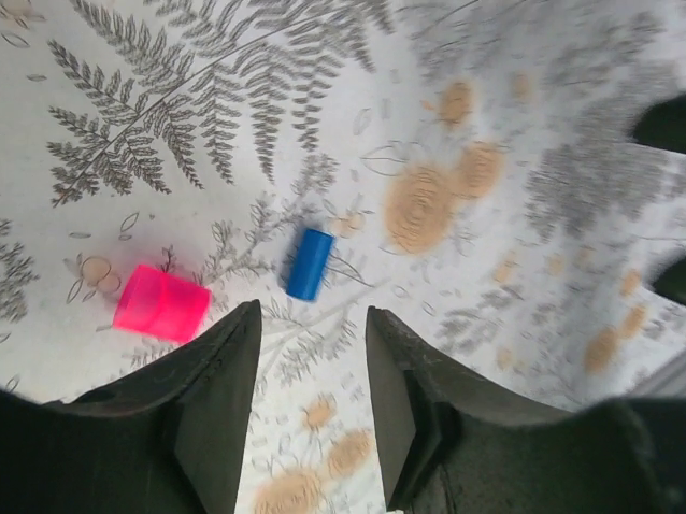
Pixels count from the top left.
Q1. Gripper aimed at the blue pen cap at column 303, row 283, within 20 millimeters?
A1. no

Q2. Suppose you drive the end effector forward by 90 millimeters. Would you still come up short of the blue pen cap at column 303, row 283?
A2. no

